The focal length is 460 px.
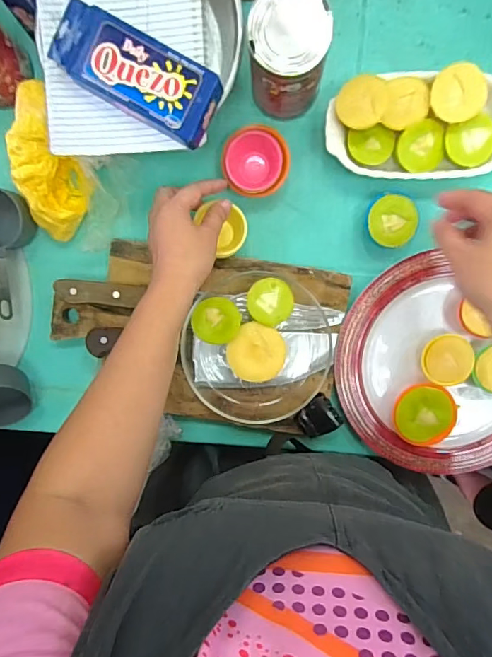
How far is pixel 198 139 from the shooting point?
0.446 metres

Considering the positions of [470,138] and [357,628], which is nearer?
[357,628]

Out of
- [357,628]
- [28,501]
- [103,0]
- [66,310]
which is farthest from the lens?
[66,310]

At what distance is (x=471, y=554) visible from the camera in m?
0.243

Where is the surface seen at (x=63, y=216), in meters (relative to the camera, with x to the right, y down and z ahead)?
(-0.194, -0.112, 0.507)

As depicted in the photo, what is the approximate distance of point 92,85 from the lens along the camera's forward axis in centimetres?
44.1

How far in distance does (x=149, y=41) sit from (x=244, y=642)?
0.468 m

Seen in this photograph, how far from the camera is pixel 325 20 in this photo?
43.5 centimetres

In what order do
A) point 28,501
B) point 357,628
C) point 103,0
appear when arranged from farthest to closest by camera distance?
point 103,0, point 28,501, point 357,628

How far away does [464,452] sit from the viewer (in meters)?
0.517

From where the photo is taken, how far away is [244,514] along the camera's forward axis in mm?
277

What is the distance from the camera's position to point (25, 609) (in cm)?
23.1

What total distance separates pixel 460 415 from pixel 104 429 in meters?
0.400

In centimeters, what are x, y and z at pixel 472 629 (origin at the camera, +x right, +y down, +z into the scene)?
(10.4, 14.0, 19.3)

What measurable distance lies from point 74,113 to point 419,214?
36.1cm

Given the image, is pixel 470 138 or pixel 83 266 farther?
pixel 83 266

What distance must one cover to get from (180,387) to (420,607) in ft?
1.205

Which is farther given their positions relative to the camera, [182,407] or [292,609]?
[182,407]

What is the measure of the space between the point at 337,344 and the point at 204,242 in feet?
0.626

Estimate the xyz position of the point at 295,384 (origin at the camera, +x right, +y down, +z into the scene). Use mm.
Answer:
(56, 69, 521)

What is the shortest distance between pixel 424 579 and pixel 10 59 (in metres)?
0.582

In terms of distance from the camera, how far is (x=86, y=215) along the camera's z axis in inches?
21.00

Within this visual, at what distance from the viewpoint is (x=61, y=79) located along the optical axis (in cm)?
46.0
